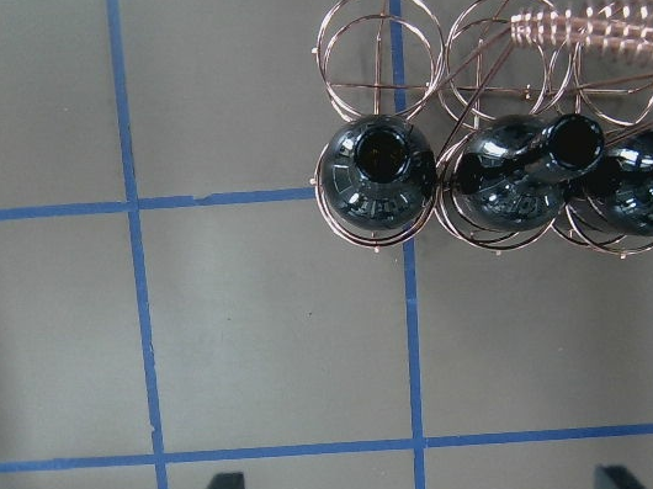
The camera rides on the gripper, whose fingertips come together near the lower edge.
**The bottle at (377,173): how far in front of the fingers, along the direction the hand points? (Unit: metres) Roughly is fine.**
0.10

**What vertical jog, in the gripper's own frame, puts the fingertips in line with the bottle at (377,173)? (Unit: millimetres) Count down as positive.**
-93

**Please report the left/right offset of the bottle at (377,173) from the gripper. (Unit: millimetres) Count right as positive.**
-11

